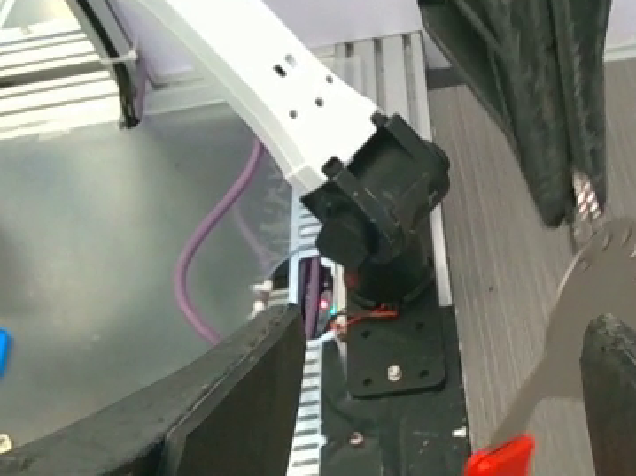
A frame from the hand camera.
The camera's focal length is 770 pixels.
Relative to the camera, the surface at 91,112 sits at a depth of 0.84 m.
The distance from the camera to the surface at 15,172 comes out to 0.80 m.
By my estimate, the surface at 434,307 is 0.56 m from the camera.
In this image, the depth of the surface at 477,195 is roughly 0.63 m.
